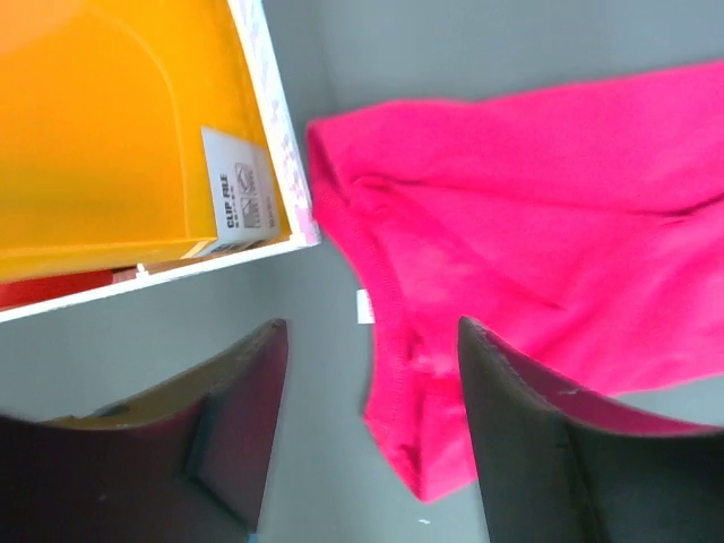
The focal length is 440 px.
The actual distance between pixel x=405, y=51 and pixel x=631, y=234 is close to 19.9 centimeters.
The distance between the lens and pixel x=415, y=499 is 32.5 centimeters.
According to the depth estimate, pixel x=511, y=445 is 8.7 centimeters from the camera.
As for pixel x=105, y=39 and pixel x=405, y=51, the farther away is pixel x=405, y=51.
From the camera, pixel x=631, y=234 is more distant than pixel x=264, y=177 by 4.5 centimeters.
